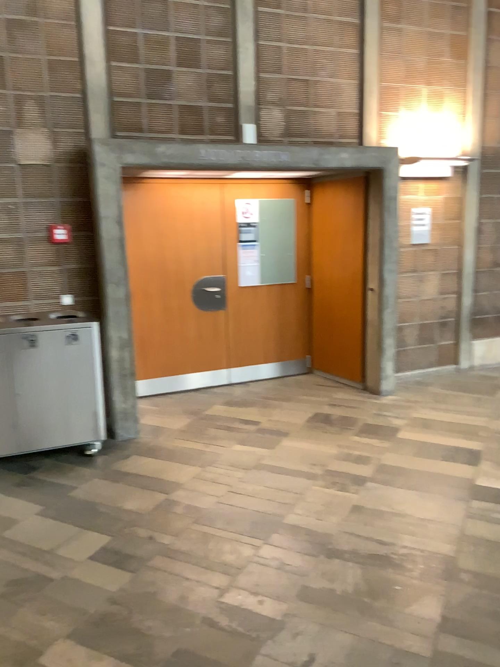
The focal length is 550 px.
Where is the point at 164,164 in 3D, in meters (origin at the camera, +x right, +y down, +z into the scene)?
(-0.65, -1.24, 4.23)

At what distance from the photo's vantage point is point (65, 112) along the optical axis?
163 inches

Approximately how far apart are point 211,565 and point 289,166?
3.19 m

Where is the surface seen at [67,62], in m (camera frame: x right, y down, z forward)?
(-1.34, -1.95, 4.09)

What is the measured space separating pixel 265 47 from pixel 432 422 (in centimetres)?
339

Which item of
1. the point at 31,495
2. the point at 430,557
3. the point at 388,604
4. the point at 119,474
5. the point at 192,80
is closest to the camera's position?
the point at 388,604

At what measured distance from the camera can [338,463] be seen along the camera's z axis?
376 cm

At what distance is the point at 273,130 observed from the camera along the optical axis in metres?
4.75

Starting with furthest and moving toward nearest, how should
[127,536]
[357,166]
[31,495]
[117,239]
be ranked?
1. [357,166]
2. [117,239]
3. [31,495]
4. [127,536]

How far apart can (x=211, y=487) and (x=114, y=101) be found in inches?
116

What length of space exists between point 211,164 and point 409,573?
3184mm

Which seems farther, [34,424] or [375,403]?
[375,403]

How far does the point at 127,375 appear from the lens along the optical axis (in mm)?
4246

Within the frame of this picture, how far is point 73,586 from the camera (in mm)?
2557

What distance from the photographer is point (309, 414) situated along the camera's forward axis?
4.76 meters

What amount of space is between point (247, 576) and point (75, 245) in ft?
9.27

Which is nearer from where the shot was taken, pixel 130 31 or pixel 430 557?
pixel 430 557

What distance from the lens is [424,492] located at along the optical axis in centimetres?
333

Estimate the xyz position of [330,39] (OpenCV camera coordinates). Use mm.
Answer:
(710, -2491, 4797)

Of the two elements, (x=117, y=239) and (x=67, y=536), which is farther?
(x=117, y=239)

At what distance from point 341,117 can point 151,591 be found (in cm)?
410

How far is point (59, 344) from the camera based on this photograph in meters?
3.82

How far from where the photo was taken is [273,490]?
343cm
